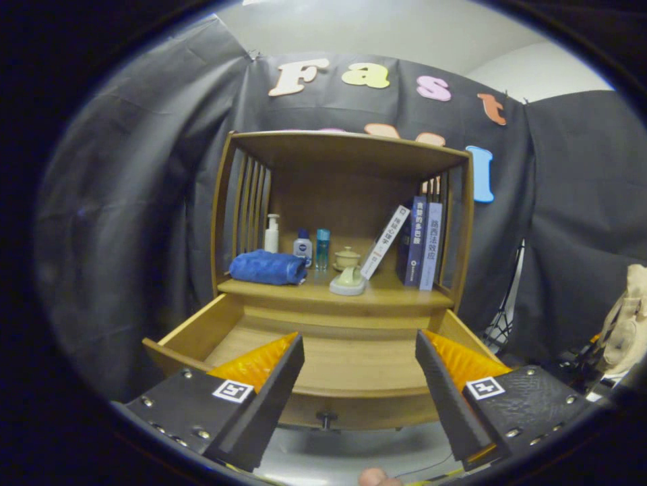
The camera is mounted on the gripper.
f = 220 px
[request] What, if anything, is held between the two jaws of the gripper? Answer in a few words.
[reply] Nothing
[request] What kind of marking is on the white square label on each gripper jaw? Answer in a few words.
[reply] A black-and-white square marker pattern
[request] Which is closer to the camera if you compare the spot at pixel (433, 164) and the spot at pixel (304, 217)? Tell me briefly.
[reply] Closer: the spot at pixel (433, 164)
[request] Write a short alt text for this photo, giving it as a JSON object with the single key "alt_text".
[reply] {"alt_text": "An open two-jawed gripper faces a small wooden cabinet with bottles, a towel and books on its shelf and an open drawer below."}
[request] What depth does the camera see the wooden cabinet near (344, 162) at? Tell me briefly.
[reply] Maybe 592 mm.
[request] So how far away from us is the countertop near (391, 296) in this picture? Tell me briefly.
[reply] About 460 mm.
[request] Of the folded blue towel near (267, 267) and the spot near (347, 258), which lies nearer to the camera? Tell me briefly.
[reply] The folded blue towel is closer to the camera.
